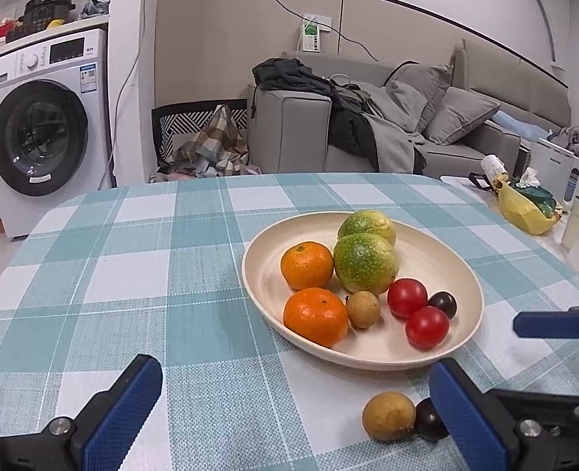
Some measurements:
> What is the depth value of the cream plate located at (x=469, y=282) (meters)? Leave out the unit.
0.281
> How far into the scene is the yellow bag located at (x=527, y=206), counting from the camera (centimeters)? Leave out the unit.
70.2
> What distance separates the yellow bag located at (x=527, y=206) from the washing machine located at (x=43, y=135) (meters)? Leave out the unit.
1.871
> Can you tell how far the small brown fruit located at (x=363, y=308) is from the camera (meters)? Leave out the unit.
0.245
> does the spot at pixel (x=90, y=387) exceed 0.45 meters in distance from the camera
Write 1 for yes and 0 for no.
0
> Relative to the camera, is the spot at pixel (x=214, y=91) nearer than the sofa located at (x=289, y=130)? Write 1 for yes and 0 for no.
0
